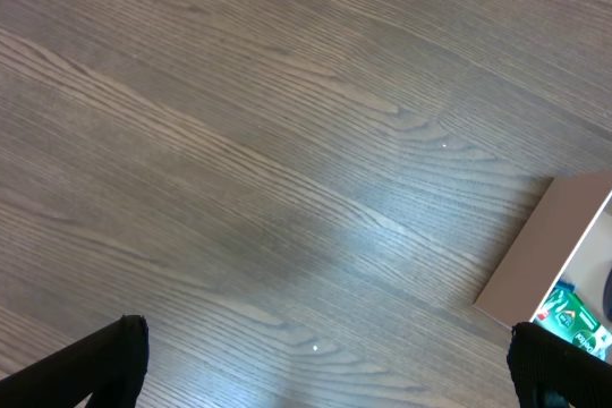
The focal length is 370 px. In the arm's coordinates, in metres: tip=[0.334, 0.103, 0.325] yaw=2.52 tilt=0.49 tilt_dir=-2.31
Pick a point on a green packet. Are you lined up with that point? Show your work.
Green packet: pixel (563, 315)
Spot straight below the gripper: (312, 242)
Error right in the picture: about 0.282 m
Error up in the picture: about -0.080 m
Picture right, in the arm's axes = (cos(yaw), sin(yaw)) = (cos(2.52), sin(2.52)) = (-0.813, 0.582)
Picture up, in the arm's axes = (-sin(yaw), cos(yaw)) = (-0.582, -0.813)
Move = error right * picture right + error up * picture up = 0.282 * (-0.813, 0.582) + (-0.080) * (-0.582, -0.813) = (-0.183, 0.229) m
Target = tip + move = (0.334, 0.103) + (-0.183, 0.229) = (0.151, 0.332) m
Distance to move = sqrt((-0.183)^2 + 0.229^2) = 0.293 m
Lined up (within 0.02 m)? 0.293 >= 0.02, so no
